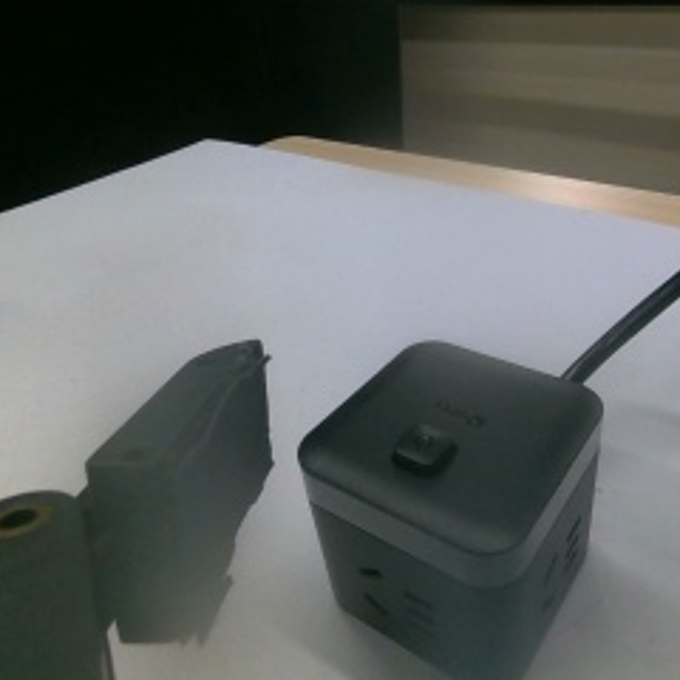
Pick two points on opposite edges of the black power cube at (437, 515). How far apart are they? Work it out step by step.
Actual size ≈ 7.8 cm
Endpoints: (399, 643), (486, 355)
Size in pixels = sqrt((486 - 399)^2 + (643 - 355)^2) = 301 px
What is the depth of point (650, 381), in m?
0.244
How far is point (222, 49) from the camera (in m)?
0.881
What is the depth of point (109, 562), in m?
0.071
